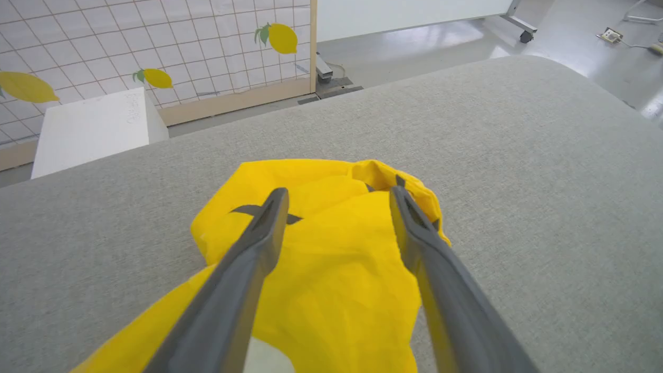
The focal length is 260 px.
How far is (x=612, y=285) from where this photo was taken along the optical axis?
19.4 cm

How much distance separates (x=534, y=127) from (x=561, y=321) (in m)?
0.22

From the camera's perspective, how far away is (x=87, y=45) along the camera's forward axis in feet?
1.61

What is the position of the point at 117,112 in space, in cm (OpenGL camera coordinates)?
(-48.1, 16.6, -55.3)

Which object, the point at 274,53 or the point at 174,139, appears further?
the point at 274,53

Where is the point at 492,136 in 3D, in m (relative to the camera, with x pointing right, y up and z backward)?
(0.179, 0.055, -0.282)

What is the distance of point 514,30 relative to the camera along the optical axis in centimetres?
133.5

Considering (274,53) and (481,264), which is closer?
(481,264)

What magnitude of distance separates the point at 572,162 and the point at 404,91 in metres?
0.20

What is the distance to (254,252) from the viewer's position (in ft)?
0.25

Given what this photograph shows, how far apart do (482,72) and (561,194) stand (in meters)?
0.23

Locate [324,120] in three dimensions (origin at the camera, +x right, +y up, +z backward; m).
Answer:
(-0.008, 0.075, -0.286)

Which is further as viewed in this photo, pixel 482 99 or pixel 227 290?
pixel 482 99

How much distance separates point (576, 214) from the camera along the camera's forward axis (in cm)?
23.0

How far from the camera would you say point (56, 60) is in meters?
0.48

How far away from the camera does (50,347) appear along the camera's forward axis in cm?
14.2

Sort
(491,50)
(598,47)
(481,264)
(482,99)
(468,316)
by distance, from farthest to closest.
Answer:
(598,47)
(491,50)
(482,99)
(481,264)
(468,316)

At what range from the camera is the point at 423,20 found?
105.0 centimetres

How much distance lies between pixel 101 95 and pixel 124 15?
207mm

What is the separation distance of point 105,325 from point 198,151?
15.2cm

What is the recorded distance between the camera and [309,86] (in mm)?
832

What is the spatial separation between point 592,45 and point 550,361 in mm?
2000

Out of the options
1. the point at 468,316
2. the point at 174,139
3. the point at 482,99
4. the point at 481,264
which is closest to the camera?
the point at 468,316
